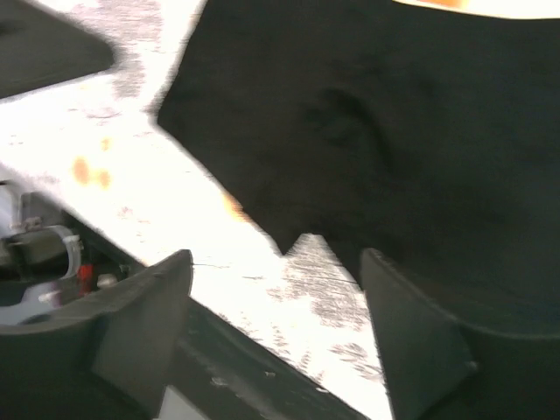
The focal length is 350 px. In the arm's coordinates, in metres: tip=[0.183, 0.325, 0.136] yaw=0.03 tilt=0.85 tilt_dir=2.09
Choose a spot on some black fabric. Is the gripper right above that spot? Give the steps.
Black fabric: pixel (386, 126)
Where the gripper would land: (352, 221)
Offset right in the picture ≈ 0.021 m
Offset up in the picture ≈ 0.064 m
Picture right, in the arm's axes = (cos(yaw), sin(yaw)) = (cos(0.03), sin(0.03)) = (1.000, 0.030)
Picture up, in the arm's axes = (-sin(yaw), cos(yaw)) = (-0.030, 1.000)
Move = offset right × picture right + offset up × picture up = 0.021 × (1.000, 0.030) + 0.064 × (-0.030, 1.000) = (0.019, 0.065) m
Target = tip + move = (0.183, 0.325) + (0.019, 0.065) = (0.202, 0.390) m
Distance to move = √(0.019² + 0.065²) = 0.068 m
Lined up (within 0.02 m)? 0.068 ≥ 0.02, so no
